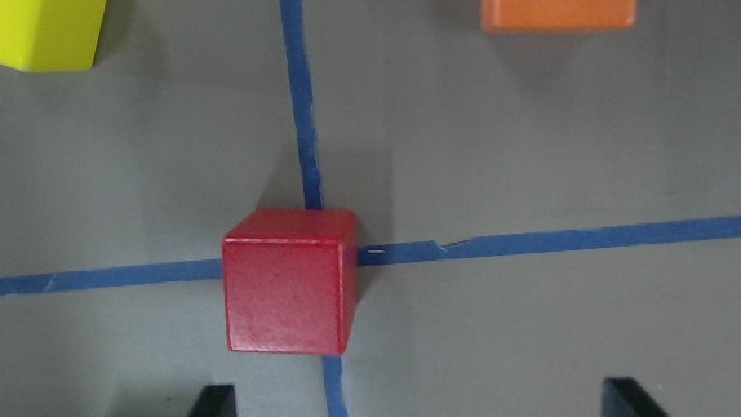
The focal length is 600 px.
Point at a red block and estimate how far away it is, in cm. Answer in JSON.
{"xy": [288, 261], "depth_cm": 23.0}
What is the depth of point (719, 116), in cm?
25.6
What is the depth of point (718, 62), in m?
0.252
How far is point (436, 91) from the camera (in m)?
0.263
